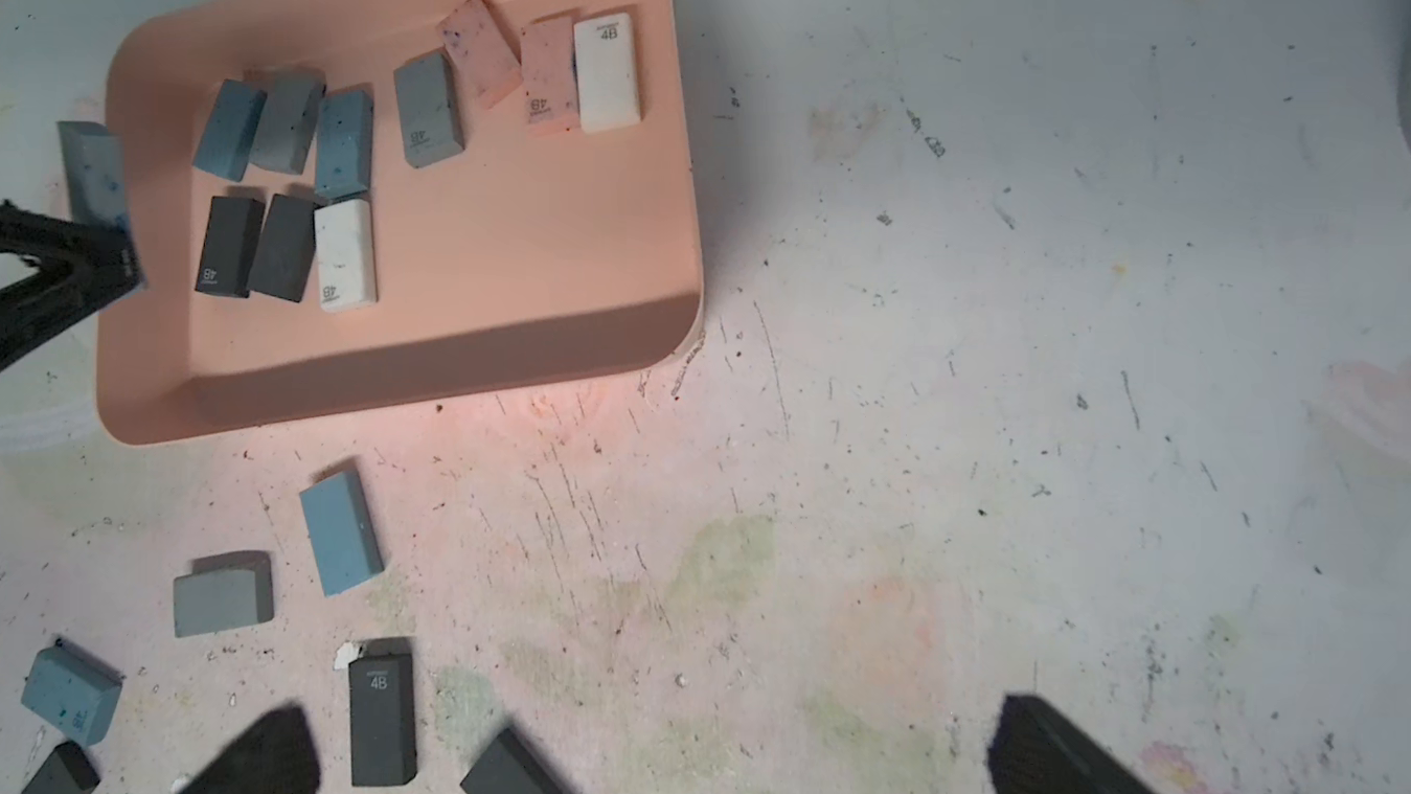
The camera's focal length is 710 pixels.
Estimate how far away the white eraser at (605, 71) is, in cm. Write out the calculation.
Real size ≈ 4.7 cm
Edge pixels: (600, 17), (611, 129)
Size in the image = √((611 - 600)² + (129 - 17)²) = 113 px
Depth = focal length · real size / size in the image = 710 · 4.7 / 113 = 29.5 cm
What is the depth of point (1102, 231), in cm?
25.5
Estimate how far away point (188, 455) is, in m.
0.345
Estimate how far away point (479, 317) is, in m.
0.314
